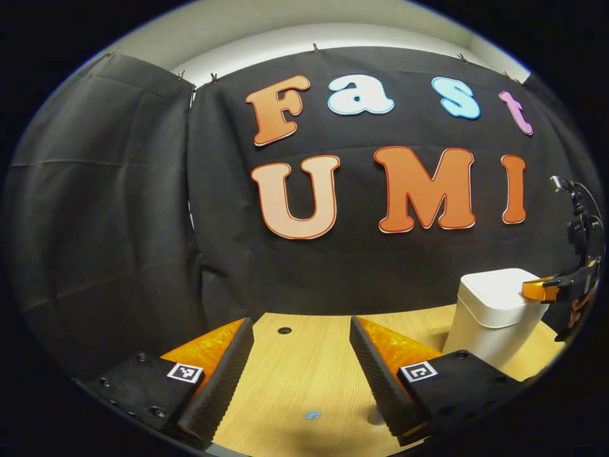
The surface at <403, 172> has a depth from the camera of 59.1 centimetres.
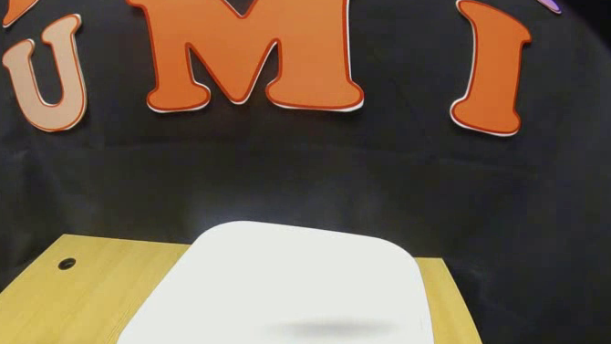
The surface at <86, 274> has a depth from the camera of 48.4 centimetres.
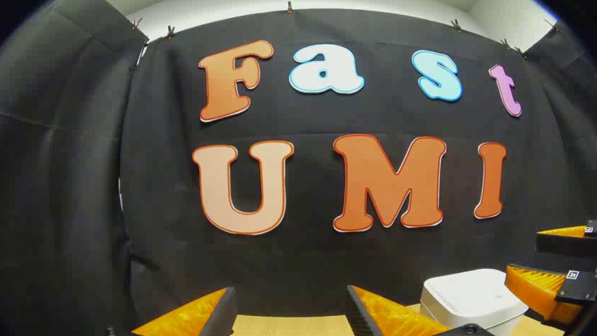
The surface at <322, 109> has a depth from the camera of 70.8 centimetres.
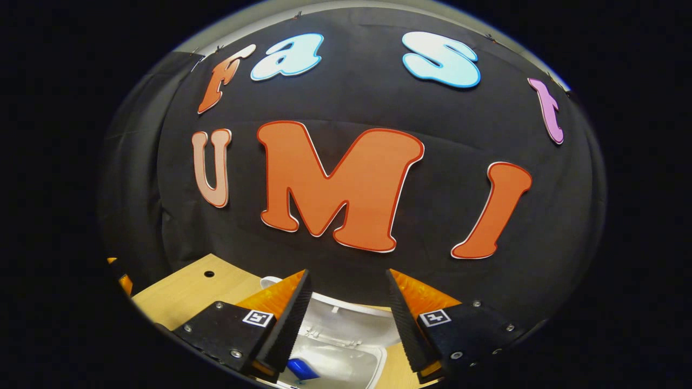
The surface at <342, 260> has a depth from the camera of 40.4 centimetres.
